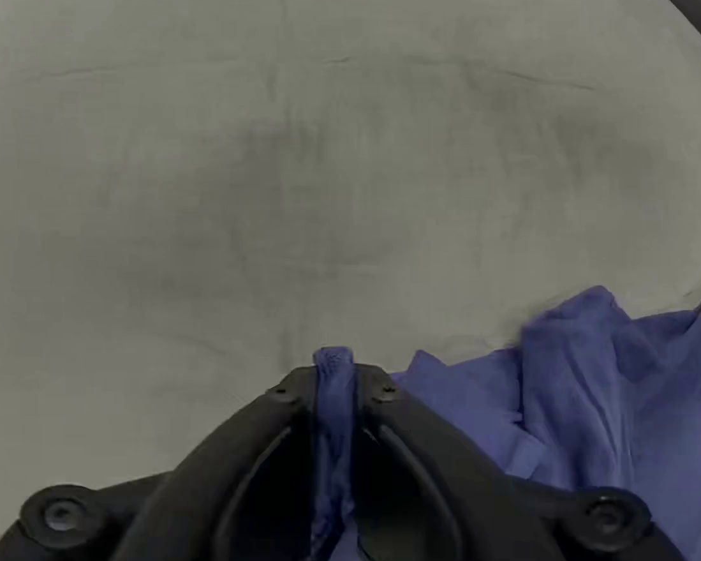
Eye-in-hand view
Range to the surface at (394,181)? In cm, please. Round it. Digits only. 21
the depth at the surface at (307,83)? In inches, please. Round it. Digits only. 9
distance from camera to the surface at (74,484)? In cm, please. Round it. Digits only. 13
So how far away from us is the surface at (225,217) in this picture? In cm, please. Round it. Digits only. 18
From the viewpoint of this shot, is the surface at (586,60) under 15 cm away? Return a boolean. false
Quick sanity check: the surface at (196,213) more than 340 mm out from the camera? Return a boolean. false
